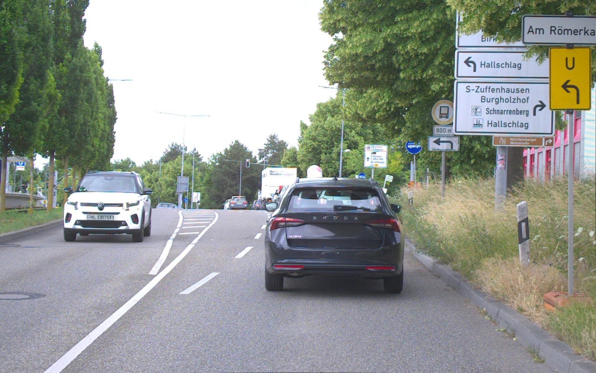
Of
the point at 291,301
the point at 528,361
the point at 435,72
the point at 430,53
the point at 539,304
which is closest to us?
the point at 528,361

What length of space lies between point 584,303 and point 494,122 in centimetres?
1211

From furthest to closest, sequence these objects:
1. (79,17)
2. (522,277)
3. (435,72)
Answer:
(79,17) → (435,72) → (522,277)

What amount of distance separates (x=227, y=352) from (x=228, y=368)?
0.81 meters

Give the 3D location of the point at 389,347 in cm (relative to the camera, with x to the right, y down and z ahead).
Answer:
(83, 145, 944)

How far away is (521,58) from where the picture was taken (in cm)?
2137

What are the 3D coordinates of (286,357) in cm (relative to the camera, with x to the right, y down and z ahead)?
(-8, 145, 890)

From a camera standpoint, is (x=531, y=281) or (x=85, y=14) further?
(x=85, y=14)

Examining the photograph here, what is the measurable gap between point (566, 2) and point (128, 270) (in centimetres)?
776

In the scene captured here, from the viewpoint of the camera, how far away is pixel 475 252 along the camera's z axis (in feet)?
51.2

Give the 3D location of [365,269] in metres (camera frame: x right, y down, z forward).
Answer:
(0.80, 0.98, 12.18)

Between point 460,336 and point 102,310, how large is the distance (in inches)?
159

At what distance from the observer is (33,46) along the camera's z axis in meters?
25.8

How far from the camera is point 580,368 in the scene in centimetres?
779

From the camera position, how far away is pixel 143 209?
78.8ft

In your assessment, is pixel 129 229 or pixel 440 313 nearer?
pixel 440 313

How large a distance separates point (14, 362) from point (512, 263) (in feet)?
21.2

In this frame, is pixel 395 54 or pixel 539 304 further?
pixel 395 54

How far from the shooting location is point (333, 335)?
1013 cm

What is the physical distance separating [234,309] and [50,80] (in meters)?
21.1

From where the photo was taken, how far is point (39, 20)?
3092cm

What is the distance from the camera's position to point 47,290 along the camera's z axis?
44.3ft

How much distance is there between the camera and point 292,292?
44.8 ft
